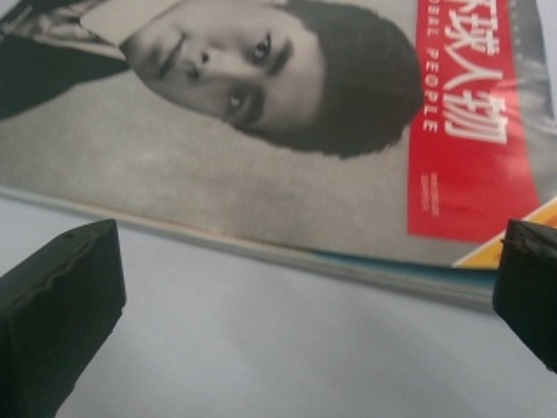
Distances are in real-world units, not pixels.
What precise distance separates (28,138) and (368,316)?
15.5 centimetres

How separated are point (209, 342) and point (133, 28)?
0.16 meters

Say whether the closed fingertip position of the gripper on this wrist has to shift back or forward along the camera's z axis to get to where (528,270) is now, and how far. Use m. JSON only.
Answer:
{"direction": "back", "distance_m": 0.038}

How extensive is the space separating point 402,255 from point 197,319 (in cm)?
7.5

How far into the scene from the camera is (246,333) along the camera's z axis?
0.13m

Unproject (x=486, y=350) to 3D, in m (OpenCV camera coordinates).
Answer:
(0.069, 0.047, 0.126)

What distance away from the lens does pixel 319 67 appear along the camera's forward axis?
0.18m

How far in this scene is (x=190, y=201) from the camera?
147 mm

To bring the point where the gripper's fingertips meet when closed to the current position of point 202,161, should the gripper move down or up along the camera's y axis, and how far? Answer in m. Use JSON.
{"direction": "up", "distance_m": 0.026}

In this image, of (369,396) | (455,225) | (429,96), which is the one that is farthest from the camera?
(429,96)

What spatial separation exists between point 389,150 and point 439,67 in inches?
2.43

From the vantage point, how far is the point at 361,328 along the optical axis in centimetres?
12.8

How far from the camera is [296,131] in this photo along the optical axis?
165mm

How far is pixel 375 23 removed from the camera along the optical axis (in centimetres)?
20.2

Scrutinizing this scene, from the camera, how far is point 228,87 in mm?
176

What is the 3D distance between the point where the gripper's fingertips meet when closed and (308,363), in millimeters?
45

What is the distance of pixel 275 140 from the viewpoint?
0.16 metres

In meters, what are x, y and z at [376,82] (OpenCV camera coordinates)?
(0.047, -0.060, 0.181)

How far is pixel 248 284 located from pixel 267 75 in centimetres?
10.2

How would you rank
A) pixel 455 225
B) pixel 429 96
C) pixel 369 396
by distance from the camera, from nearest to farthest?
pixel 369 396
pixel 455 225
pixel 429 96

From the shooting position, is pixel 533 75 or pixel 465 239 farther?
pixel 533 75

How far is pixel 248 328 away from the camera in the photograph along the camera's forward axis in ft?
0.42

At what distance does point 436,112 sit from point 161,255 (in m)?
0.13

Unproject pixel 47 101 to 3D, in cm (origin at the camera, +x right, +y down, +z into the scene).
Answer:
(-10.4, -4.8, 16.9)

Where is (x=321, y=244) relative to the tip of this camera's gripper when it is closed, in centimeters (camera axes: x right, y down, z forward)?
(0.8, 0.7, 2.7)

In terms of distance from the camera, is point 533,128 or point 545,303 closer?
point 545,303
